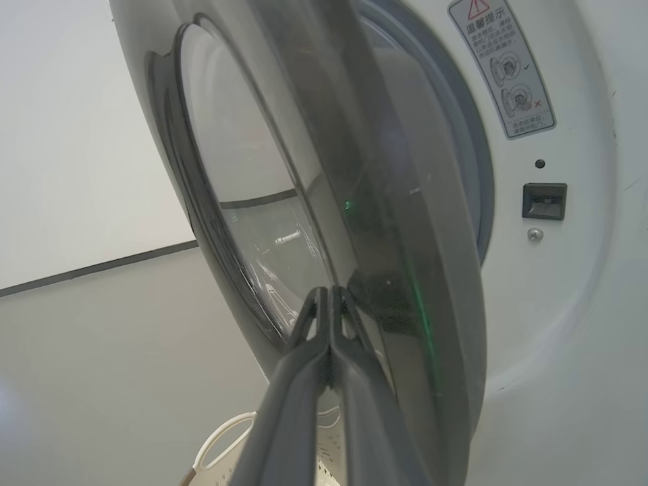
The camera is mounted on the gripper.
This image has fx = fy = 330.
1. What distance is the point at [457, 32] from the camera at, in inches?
About 7.1 inches
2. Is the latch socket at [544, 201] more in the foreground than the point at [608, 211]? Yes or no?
No
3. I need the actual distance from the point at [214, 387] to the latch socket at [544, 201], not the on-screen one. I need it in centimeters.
About 77.8 centimeters
